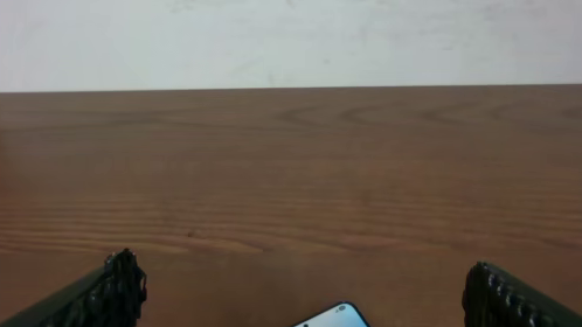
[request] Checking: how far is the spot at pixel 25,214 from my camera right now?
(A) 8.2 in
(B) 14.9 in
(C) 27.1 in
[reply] B
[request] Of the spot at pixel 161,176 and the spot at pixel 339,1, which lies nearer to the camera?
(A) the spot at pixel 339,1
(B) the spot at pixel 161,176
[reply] B
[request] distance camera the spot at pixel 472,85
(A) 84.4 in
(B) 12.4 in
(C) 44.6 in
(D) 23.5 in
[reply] D
